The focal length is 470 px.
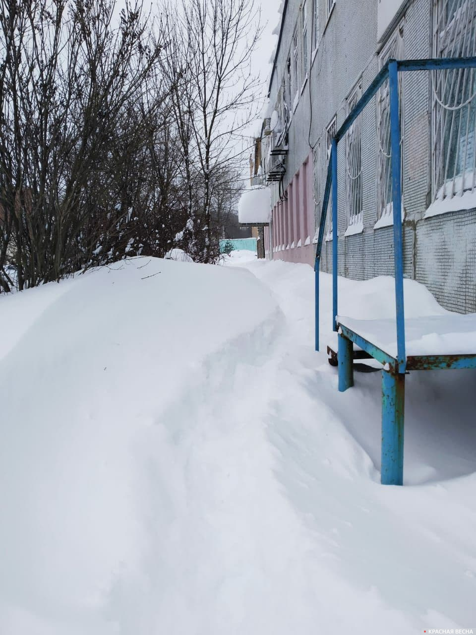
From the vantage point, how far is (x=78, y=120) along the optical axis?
4137 millimetres

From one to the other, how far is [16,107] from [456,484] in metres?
4.08

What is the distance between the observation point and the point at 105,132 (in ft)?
14.0

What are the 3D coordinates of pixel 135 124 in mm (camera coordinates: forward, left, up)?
(5062, 1097, 2070)

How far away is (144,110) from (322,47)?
5509mm

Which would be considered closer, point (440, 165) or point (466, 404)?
point (466, 404)

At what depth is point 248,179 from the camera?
13.2m

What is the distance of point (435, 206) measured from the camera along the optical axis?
421cm

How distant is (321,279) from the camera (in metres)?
8.42

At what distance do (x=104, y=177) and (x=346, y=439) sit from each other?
143 inches

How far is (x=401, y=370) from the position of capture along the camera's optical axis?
201 cm

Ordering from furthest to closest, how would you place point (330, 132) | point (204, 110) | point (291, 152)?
1. point (291, 152)
2. point (204, 110)
3. point (330, 132)

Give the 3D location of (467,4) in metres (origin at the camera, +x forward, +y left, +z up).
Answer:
(3.71, -1.80, 2.46)

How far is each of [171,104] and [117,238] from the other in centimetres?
212

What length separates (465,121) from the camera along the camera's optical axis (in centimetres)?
381

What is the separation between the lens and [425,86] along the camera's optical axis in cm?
443

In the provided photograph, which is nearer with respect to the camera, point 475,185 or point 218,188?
point 475,185

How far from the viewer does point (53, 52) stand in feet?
13.1

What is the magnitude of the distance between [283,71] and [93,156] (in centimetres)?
1438

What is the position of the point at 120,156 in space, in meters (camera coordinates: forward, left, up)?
(5.02, 1.25, 1.71)

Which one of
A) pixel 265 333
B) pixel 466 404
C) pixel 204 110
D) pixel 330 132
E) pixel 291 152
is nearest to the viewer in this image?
pixel 466 404

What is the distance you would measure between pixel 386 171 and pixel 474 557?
503 centimetres

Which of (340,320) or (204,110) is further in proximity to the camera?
(204,110)
